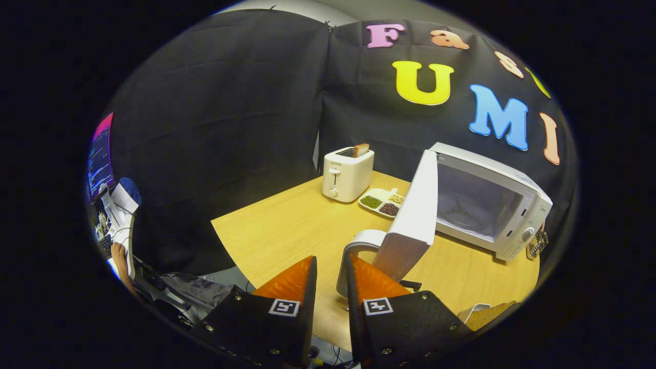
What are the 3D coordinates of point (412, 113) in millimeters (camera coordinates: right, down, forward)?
(382, -425, 658)

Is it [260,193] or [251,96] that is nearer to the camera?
[251,96]

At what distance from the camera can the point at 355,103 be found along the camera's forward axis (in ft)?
2.581

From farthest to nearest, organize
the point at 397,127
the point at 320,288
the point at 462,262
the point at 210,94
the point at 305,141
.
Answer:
1. the point at 305,141
2. the point at 397,127
3. the point at 210,94
4. the point at 462,262
5. the point at 320,288

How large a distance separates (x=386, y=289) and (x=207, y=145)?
28.37 inches

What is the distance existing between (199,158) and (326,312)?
695 mm

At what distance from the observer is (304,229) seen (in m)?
0.413

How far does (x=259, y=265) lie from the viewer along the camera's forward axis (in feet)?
0.948

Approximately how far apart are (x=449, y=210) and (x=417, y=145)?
16.68 inches

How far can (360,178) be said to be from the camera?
1.799 ft

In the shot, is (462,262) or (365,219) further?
(365,219)

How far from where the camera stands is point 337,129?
0.903 metres

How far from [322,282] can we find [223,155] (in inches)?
25.18

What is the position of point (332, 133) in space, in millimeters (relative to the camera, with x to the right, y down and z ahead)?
(2, -386, 932)

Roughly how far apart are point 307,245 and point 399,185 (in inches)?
21.44

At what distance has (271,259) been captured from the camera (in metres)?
0.311

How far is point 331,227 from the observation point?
1.418 ft

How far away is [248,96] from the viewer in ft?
1.724

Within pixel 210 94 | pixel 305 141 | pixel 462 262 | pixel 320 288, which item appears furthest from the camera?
pixel 305 141

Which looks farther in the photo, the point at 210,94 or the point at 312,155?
the point at 312,155

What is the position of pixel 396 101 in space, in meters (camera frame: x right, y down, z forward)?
(0.317, -0.507, 0.671)

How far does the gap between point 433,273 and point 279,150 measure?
0.832m

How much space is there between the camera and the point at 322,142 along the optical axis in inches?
39.29
